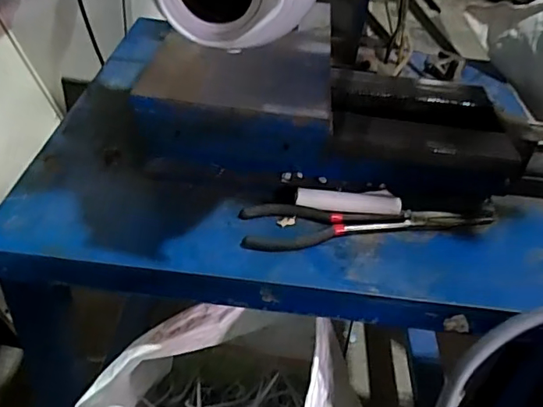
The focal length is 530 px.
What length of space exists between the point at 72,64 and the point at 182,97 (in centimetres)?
91.1

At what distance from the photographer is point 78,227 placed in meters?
0.535

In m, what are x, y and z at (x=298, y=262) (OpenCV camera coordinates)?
(0.026, 0.057, 0.516)

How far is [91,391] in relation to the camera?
22.51 inches

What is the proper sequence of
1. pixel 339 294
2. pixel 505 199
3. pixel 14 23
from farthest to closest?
pixel 14 23, pixel 505 199, pixel 339 294

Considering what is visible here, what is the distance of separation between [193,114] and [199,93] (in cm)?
2.4

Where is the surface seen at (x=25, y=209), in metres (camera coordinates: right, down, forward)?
(-0.248, 0.006, 0.535)

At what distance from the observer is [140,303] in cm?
105.6

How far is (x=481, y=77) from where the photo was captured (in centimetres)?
88.5

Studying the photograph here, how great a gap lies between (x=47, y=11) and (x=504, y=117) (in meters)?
1.067

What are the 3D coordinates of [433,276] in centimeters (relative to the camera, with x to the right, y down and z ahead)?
(16.1, 7.3, 52.9)

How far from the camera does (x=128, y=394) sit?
70.5 centimetres

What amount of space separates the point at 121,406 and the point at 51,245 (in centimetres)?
27.3

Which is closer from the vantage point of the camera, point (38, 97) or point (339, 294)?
point (339, 294)

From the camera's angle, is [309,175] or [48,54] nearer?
[309,175]

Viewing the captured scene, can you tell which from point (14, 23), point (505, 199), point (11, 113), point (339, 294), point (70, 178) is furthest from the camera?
point (14, 23)

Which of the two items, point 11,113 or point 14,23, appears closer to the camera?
point 11,113

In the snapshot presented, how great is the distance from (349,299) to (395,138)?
195mm

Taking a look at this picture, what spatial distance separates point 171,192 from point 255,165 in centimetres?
10.5

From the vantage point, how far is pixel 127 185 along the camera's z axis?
0.595 meters

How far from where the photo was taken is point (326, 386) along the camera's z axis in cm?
61.9

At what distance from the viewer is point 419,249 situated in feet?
1.826

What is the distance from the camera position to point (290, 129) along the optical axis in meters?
0.524
